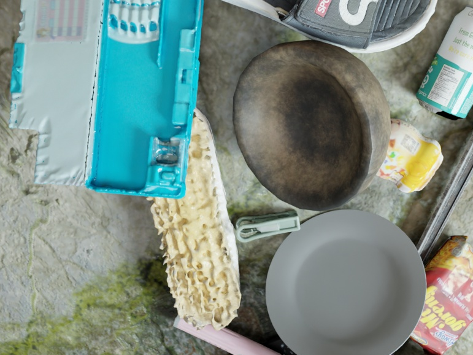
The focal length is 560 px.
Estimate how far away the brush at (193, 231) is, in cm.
63.2
